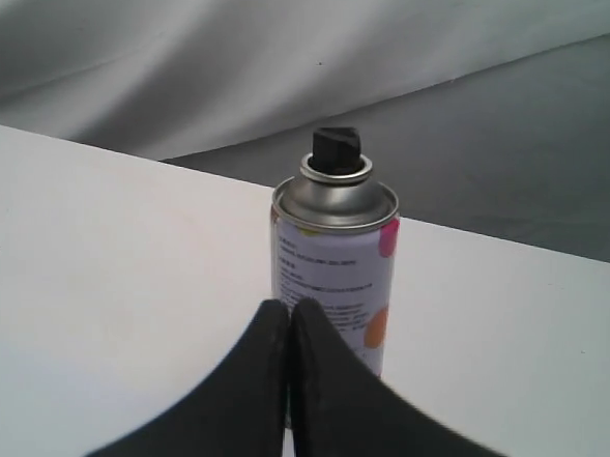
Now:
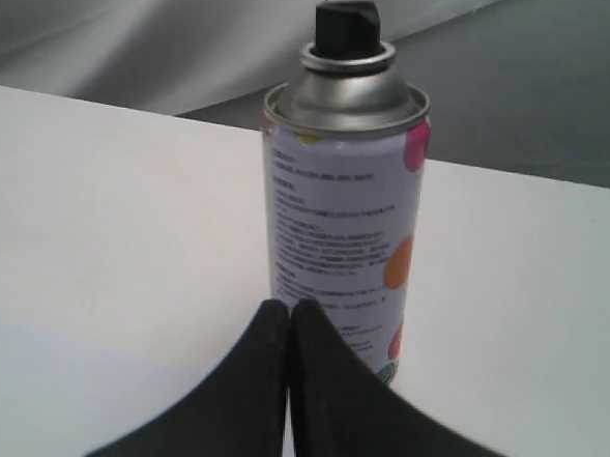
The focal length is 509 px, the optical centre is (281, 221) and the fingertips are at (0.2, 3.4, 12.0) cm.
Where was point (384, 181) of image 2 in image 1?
[364, 266]
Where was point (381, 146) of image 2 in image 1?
[362, 240]
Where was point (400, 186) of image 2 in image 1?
[376, 269]
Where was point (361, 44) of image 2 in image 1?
[347, 162]
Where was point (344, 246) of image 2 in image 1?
[332, 314]
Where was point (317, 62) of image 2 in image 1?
[313, 174]
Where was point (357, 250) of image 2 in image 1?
[343, 318]
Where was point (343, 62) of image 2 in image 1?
[333, 176]
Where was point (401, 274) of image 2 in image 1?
[378, 336]
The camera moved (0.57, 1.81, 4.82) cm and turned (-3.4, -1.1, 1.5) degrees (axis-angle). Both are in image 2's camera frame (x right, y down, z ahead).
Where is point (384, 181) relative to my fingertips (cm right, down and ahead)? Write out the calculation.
Same point in image 1: (364, 266)
Lens distortion: small
Corrected for the turn = (364, 266) rotated by (3.4, 1.1, -1.5) degrees = (375, 233)
Shift in y = 233 - 181 = 52 px
Pixels from centre = 233 - 221 = 12 px
Depth = (focal length * move down - pixels from centre * move ahead) / shift = (509 * 1.81 - 12 * 4.82) / 52 = (921.29 - 57.84) / 52 = 863.45 / 52 = 16.6 cm
Right of the camera = (x - centre x) * depth / focal length = (384 - 281) * 16.6 / 509 = 3.4 cm
Down from the camera = (y - centre y) * depth / focal length = (181 - 221) * 16.6 / 509 = -1.3 cm
From the fingertips = (right, down, depth) - fingertips = (3.4, -1.3, 16.6) - (0.2, 3.4, 12.0) = (3.2, -4.7, 4.6) cm
Would closing now pinch that exact spot? no
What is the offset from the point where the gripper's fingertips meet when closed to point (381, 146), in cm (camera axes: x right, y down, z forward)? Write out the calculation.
Same point in image 1: (362, 240)
Lens distortion: small
Corrected for the turn = (362, 240) rotated by (3.4, 1.1, -1.5) degrees = (372, 208)
Shift in y = 208 - 146 = 62 px
Pixels from centre = 208 - 221 = -13 px
Depth = (focal length * move down - pixels from centre * move ahead) / shift = (509 * 1.81 - (-13) * 4.82) / 62 = (921.29 - (-62.66)) / 62 = 983.95 / 62 = 15.9 cm
Right of the camera = (x - centre x) * depth / focal length = (381 - 281) * 15.9 / 509 = 3.1 cm
Down from the camera = (y - centre y) * depth / focal length = (146 - 221) * 15.9 / 509 = -2.3 cm
From the fingertips = (right, down, depth) - fingertips = (3.1, -2.3, 15.9) - (0.2, 3.4, 12.0) = (2.9, -5.7, 3.9) cm
Would closing now pinch that exact spot? no
